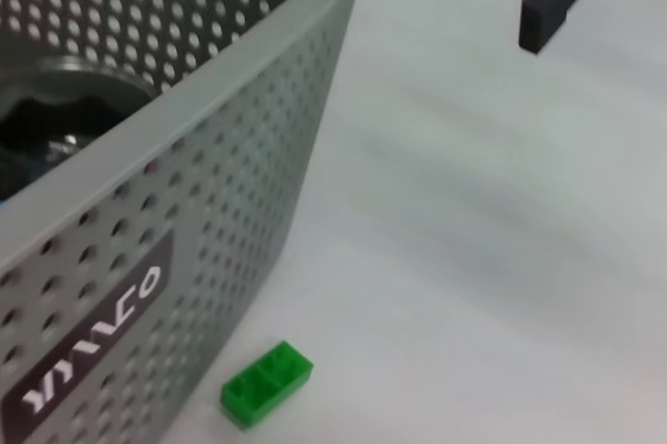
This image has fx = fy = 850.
* **the green block camera distance:** 31 cm
* **est. length of the green block:** 3 cm
* **the green block width estimate:** 2 cm
